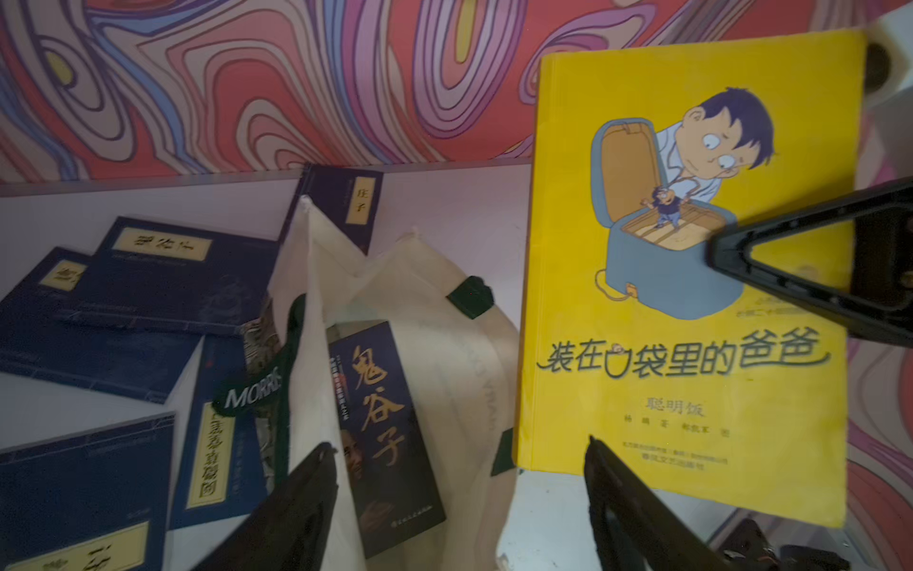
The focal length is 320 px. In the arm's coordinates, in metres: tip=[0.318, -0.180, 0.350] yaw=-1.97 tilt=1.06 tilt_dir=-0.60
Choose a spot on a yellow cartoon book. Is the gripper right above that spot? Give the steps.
Yellow cartoon book: pixel (686, 139)
Where the gripper would land: (363, 485)
Gap right in the image ≈ 0.108 m
Gap up in the image ≈ 0.136 m
Image right, in the arm's axes = (cos(yaw), sin(yaw)) = (cos(-1.97), sin(-1.97)) = (-0.389, -0.921)
Image up, in the arm's axes = (-sin(yaw), cos(yaw)) = (0.921, -0.389)
Move = gap right × image right + gap up × image up = 0.108 × (-0.389, -0.921) + 0.136 × (0.921, -0.389) = (0.083, -0.152) m
Target = tip + move = (0.318, -0.180) + (0.083, -0.152) = (0.401, -0.332) m
Length of the move = √(0.083² + (-0.152)²) = 0.173 m
Lined up (within 0.02 m)? 0.173 ≥ 0.02, so no
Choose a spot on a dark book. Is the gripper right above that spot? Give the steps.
Dark book: pixel (391, 477)
Where the gripper would land: (363, 485)
Gap right in the image ≈ 0.027 m
Gap up in the image ≈ 0.007 m
Image right, in the arm's axes = (cos(yaw), sin(yaw)) = (cos(-1.97), sin(-1.97)) = (-0.389, -0.921)
Image up, in the arm's axes = (-sin(yaw), cos(yaw)) = (0.921, -0.389)
Move = gap right × image right + gap up × image up = 0.027 × (-0.389, -0.921) + 0.007 × (0.921, -0.389) = (-0.004, -0.028) m
Target = tip + move = (0.318, -0.180) + (-0.004, -0.028) = (0.314, -0.208) m
Length of the move = √((-0.004)² + (-0.028)²) = 0.028 m
Lined up (within 0.02 m)? 0.028 ≥ 0.02, so no
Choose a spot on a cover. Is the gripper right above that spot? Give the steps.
Cover: pixel (83, 486)
Where the gripper would land: (363, 485)
Gap right in the image ≈ -0.249 m
Gap up in the image ≈ -0.001 m
Image right, in the arm's axes = (cos(yaw), sin(yaw)) = (cos(-1.97), sin(-1.97)) = (-0.389, -0.921)
Image up, in the arm's axes = (-sin(yaw), cos(yaw)) = (0.921, -0.389)
Move = gap right × image right + gap up × image up = -0.249 × (-0.389, -0.921) + (-0.001) × (0.921, -0.389) = (0.096, 0.230) m
Target = tip + move = (0.318, -0.180) + (0.096, 0.230) = (0.414, 0.050) m
Length of the move = √(0.096² + 0.230²) = 0.249 m
Lined up (within 0.02 m)? 0.249 ≥ 0.02, so no
